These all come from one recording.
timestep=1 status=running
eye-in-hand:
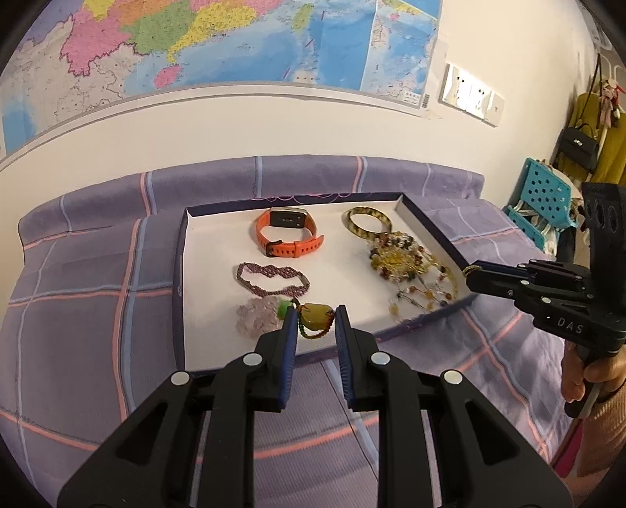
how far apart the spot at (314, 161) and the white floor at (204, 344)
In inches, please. ~11.6 in
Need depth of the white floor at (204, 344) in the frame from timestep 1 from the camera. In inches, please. That's 6.5 in.
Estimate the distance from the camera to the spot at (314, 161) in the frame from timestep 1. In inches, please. About 13.8 in.
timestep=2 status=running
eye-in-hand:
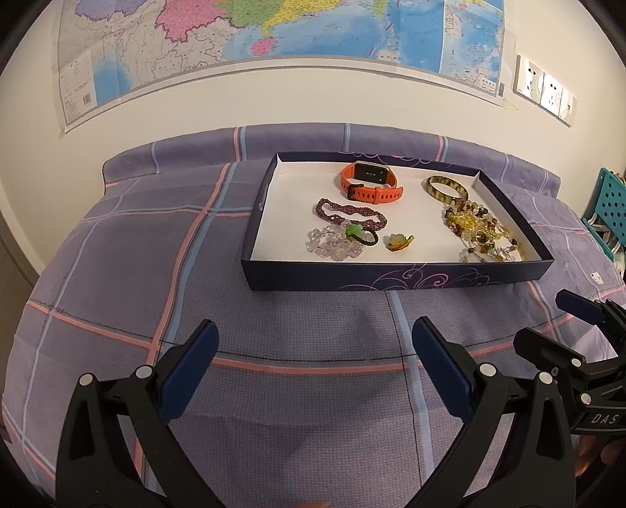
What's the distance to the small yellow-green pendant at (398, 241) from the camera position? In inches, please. Roughly 7.8 in.
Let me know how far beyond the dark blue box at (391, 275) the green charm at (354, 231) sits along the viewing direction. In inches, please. The green charm at (354, 231) is 1.1 in farther back.
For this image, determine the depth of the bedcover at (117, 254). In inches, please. Roughly 7.3 in from the viewpoint.
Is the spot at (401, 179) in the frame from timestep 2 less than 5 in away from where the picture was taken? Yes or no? No.
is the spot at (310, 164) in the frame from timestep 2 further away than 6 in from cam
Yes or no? Yes.
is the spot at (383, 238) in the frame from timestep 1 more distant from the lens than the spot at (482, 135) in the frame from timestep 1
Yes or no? No.
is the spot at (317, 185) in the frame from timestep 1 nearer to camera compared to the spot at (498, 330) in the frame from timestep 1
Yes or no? No.
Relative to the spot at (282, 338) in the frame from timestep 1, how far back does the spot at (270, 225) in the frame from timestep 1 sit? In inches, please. It's 7.3 in deeper.
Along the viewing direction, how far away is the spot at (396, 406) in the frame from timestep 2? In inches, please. The spot at (396, 406) in the frame from timestep 2 sits about 4.5 in away.
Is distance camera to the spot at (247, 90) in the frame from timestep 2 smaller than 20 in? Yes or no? Yes.
